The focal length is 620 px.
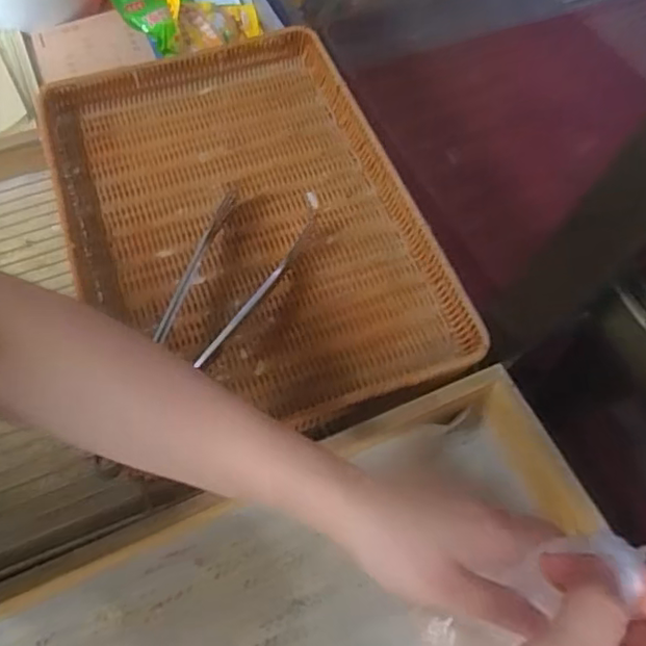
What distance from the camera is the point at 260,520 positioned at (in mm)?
533

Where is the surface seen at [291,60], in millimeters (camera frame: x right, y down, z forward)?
(-36, -304, 679)

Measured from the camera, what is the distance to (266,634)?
0.501 metres

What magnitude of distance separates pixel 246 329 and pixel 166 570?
0.656ft

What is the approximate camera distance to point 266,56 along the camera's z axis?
2.179 feet

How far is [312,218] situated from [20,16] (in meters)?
0.474

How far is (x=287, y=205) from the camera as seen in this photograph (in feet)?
1.979

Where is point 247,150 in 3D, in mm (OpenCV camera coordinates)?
(-81, -183, 626)

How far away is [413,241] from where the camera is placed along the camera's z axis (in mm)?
599

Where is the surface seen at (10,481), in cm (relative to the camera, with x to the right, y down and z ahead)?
(-24.6, 12.3, 48.3)

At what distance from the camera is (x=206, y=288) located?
1.827 ft

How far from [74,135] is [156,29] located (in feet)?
0.566

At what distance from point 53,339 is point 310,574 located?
310 millimetres

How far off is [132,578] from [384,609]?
0.196 m

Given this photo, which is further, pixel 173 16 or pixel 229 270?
pixel 173 16

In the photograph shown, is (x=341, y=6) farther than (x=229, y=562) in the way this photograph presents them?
Yes

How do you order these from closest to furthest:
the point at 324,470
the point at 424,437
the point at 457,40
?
the point at 324,470 → the point at 424,437 → the point at 457,40

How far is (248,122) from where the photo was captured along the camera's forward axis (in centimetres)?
64.1

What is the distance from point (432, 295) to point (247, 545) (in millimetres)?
267

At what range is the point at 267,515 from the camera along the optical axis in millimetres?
534

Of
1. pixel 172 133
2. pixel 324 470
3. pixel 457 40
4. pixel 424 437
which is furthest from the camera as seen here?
pixel 457 40

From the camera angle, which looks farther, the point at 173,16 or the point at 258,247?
the point at 173,16

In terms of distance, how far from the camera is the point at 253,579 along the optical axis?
515mm
